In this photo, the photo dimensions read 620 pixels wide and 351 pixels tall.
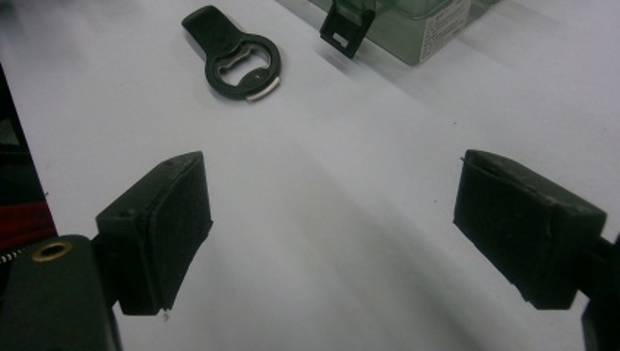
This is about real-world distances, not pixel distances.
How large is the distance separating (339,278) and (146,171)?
0.116 meters

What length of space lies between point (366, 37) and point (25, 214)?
0.235m

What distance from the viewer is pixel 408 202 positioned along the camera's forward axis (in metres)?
0.140

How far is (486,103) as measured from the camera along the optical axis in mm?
157

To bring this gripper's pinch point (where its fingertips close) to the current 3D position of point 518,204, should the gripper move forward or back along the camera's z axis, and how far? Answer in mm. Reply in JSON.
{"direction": "back", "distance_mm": 38}

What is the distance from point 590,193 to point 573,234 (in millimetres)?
87

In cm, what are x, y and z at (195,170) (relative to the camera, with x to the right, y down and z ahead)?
(-3.2, -0.1, 8.9)

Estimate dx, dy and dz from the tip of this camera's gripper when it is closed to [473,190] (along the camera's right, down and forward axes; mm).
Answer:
(37, -2, -23)

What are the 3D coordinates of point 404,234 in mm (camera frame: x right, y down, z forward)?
(40, 25, 134)

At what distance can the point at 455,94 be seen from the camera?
16.2cm

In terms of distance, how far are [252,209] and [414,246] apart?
7.2cm

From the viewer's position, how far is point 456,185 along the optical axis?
14.1 cm

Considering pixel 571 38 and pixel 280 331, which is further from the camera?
pixel 571 38

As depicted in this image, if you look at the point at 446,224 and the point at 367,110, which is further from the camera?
the point at 367,110

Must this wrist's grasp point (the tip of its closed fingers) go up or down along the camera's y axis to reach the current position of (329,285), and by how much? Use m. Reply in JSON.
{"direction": "down", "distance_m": 0.037}

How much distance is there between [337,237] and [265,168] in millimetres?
49

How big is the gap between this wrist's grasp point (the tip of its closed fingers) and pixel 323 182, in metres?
0.036

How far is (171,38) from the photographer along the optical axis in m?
0.223

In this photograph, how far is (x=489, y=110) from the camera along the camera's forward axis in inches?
6.11

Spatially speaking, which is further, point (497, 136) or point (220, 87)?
point (220, 87)

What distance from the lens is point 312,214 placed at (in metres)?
0.140

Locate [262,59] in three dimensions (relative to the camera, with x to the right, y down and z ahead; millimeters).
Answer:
(-29, -71, 195)

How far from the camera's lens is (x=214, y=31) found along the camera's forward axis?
20.3 cm

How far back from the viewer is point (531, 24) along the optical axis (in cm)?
17.5

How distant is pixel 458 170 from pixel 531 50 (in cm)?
8.4
